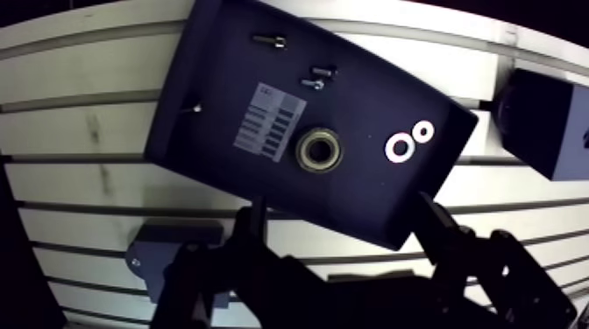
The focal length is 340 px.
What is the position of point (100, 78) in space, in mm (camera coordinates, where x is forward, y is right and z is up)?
(224, -139, 69)

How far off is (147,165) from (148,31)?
0.105 meters

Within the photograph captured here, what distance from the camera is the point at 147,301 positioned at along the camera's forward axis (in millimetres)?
316

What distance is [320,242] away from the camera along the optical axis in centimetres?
28.7

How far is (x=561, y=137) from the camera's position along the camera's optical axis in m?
0.180

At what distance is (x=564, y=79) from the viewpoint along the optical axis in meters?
0.229

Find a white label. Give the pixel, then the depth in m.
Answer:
[266,122], 0.237 m

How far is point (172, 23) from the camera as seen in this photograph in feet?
0.714

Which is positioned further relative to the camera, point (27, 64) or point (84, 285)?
point (84, 285)

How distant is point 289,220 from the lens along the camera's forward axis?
0.278 metres

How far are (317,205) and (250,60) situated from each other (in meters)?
0.122

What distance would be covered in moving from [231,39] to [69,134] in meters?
0.158

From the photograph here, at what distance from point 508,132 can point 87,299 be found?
18.16 inches

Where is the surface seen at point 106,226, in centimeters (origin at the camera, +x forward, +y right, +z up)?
(27.7, -16.1, -5.4)

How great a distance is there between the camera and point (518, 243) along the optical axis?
0.372 ft

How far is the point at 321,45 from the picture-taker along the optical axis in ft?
0.710

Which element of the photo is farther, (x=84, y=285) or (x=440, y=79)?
(x=84, y=285)
